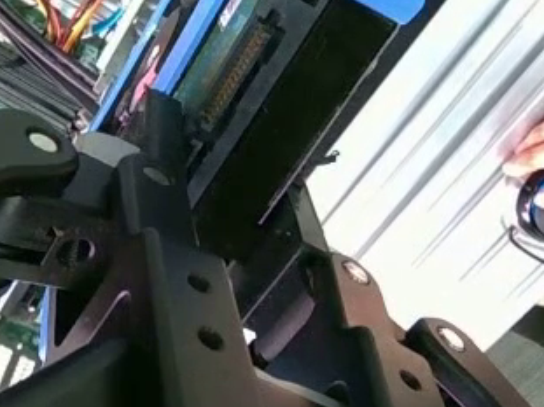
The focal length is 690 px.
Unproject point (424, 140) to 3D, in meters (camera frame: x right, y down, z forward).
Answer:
(0.101, -0.043, 0.495)

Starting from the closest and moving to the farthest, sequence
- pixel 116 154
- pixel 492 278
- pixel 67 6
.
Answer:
1. pixel 116 154
2. pixel 67 6
3. pixel 492 278

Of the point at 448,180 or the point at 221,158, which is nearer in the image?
the point at 221,158

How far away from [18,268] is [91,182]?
0.063 ft

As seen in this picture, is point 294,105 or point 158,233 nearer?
point 158,233

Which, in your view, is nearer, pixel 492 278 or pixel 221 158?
pixel 221 158

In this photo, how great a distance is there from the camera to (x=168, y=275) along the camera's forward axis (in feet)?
0.296

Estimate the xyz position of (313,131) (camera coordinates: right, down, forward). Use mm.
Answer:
(8, -14, 137)

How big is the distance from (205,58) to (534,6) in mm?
364

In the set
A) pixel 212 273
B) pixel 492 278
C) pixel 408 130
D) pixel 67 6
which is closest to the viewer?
pixel 212 273

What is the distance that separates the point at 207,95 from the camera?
14.5 cm

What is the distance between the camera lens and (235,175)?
14.0cm

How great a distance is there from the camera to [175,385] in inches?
2.88

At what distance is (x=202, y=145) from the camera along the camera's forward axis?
14.0cm

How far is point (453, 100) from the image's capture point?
0.483m

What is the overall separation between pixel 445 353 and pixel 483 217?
426 mm

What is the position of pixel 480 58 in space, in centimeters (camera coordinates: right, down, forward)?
(13.1, -9.3, 47.2)

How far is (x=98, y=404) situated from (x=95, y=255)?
0.043m

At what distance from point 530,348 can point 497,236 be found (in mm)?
1234

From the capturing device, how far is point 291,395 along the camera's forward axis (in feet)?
0.306

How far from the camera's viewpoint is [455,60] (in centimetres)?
47.0

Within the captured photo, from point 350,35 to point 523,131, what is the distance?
39.9 cm

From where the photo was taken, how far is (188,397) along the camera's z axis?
72 mm
